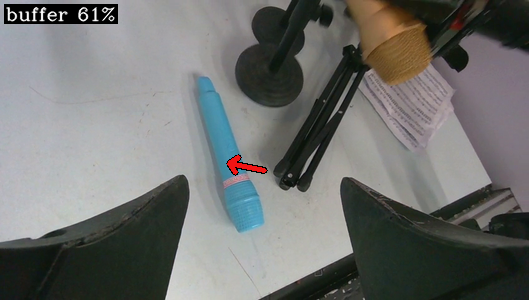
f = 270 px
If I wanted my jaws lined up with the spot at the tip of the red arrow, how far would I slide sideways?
4.6 centimeters to the left or so.

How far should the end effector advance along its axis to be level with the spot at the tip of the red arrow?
Roughly 13.4 centimeters ahead of the tips.

